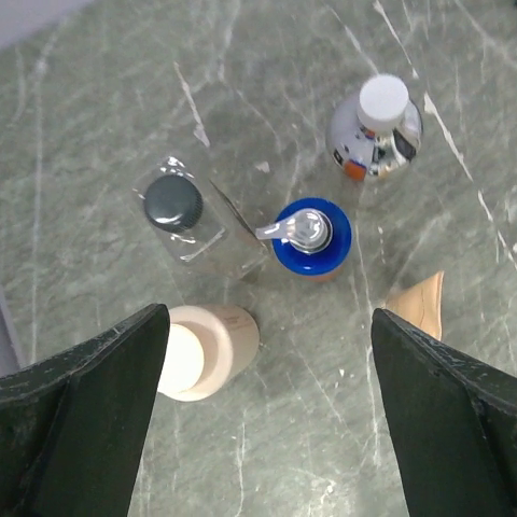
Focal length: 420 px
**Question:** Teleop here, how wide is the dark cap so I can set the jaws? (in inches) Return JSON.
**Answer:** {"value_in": 1.4}

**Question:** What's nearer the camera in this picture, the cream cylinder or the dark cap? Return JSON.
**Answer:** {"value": "dark cap"}

